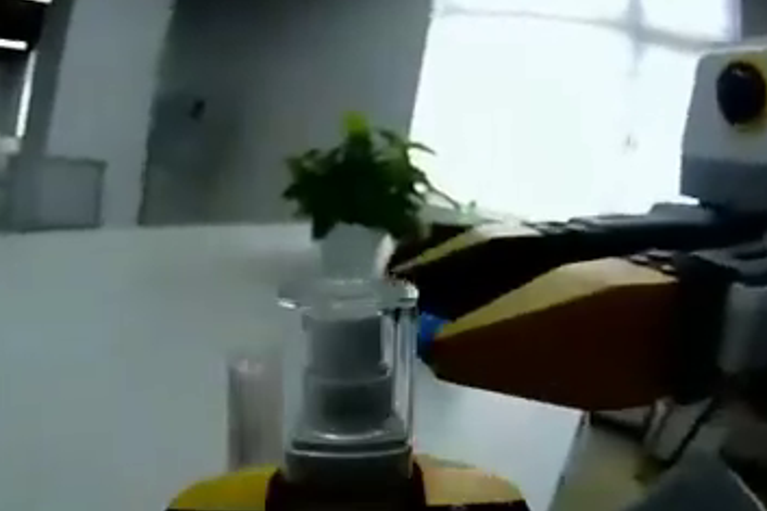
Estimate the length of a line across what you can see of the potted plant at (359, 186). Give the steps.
Real size ≈ 25.5 cm
Opposite edges: (331, 148), (398, 239)
Size in the image = √((398 - 331)² + (239 - 148)²) = 113 px
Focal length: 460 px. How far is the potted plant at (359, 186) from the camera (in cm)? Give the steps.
Depth = focal length × real size / size in the image = 460 × 25.5 / 113 = 103.8 cm
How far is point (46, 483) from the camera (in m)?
0.278
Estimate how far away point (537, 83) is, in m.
2.018
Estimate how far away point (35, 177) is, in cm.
156.3
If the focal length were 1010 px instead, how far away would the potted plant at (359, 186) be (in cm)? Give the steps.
Depth = focal length × real size / size in the image = 1010 × 25.5 / 113 = 227.9 cm
